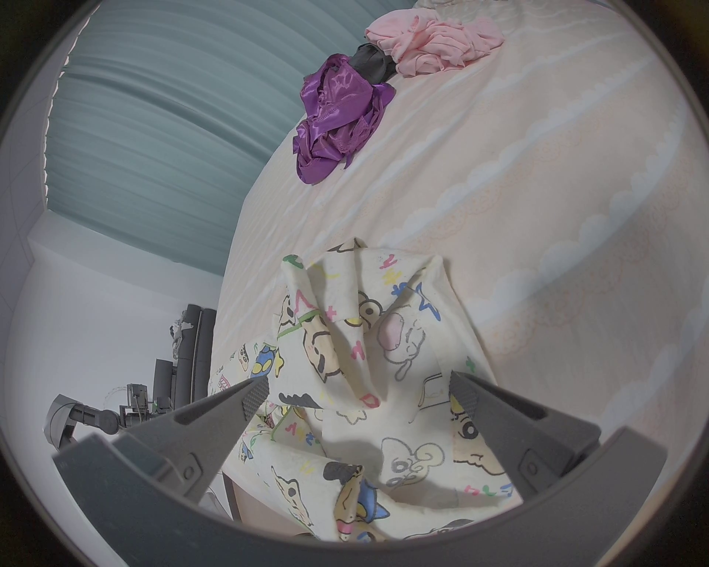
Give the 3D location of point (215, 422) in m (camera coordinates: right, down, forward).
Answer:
(-0.049, 0.049, 0.049)

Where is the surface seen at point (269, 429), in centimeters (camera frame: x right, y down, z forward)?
(-8.7, 15.0, 15.9)

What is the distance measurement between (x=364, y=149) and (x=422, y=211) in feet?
0.532

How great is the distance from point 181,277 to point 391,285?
97.95 inches

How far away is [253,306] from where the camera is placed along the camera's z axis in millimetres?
328

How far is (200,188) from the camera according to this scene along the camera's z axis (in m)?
1.242

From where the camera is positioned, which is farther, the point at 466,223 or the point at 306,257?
the point at 306,257

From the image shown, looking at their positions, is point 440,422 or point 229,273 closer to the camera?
point 440,422

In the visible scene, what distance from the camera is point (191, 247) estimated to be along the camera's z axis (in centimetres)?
165.6

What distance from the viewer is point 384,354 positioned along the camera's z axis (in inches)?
4.75

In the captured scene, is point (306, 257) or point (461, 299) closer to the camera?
point (461, 299)

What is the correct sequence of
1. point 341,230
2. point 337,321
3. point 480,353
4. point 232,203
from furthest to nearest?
1. point 232,203
2. point 341,230
3. point 337,321
4. point 480,353

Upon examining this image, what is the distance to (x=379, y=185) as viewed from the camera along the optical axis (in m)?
0.177

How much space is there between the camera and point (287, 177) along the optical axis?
1.489 feet

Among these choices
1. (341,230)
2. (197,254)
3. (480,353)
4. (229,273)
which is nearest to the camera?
(480,353)

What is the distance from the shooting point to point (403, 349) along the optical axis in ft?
0.371

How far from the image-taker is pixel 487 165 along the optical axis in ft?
0.335

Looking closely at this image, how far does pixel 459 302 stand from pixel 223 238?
2.214m

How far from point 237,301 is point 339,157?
0.397 m

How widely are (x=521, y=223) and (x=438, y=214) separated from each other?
5.5cm

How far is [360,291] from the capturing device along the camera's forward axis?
0.116 meters

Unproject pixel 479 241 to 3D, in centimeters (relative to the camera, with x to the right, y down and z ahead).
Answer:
(7.3, -2.5, 9.8)

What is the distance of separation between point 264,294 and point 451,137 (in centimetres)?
33.0
